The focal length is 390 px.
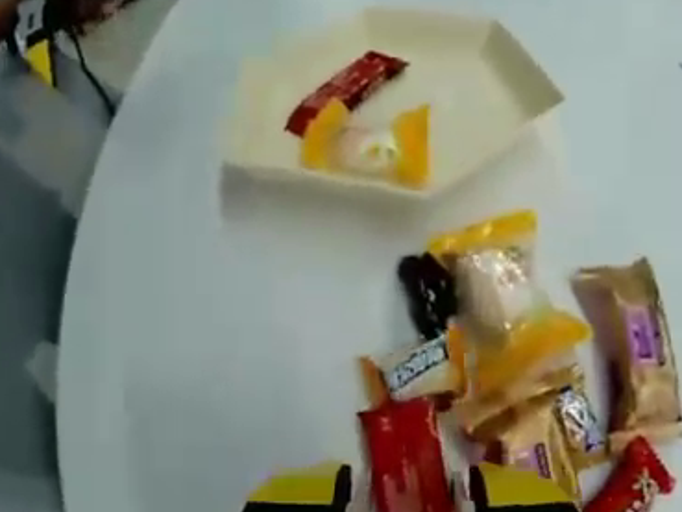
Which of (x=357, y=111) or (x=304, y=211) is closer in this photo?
(x=304, y=211)

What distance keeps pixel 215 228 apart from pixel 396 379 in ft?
0.464

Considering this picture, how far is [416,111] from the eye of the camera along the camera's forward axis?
21.1 cm

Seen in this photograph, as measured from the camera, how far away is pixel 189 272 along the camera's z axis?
0.212 metres

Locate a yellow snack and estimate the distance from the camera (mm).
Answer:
(368,146), 204 mm

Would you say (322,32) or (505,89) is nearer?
(505,89)

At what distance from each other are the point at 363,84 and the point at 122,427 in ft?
0.819

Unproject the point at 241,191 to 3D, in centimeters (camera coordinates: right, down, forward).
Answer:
(-6.3, -4.1, 23.7)

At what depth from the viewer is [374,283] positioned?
7.22 inches

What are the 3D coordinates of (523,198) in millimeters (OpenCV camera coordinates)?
(97, -33, 194)

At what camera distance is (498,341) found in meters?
0.139

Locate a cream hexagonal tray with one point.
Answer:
[516,73]

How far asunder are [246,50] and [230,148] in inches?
8.19

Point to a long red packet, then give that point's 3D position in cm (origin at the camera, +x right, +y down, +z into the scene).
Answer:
(411,501), at (2.2, 8.8, 11.9)

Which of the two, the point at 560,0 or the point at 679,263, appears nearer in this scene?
the point at 679,263

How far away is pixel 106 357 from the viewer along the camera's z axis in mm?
195

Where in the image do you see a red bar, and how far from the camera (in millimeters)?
(346, 82), 248 millimeters

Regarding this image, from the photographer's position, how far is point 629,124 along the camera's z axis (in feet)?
0.702

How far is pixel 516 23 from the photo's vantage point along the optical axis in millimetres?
312

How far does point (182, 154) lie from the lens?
0.276 meters

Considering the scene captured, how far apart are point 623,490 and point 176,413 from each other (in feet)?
0.655
